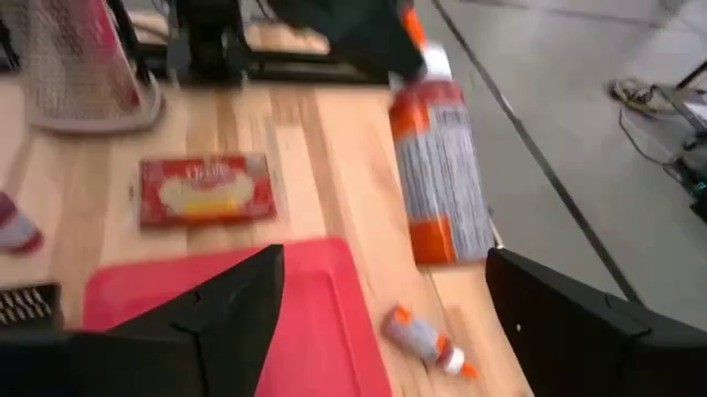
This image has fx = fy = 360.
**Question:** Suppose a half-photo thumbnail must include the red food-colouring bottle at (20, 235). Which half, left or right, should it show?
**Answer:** left

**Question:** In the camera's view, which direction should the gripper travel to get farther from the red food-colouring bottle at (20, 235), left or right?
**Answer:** right

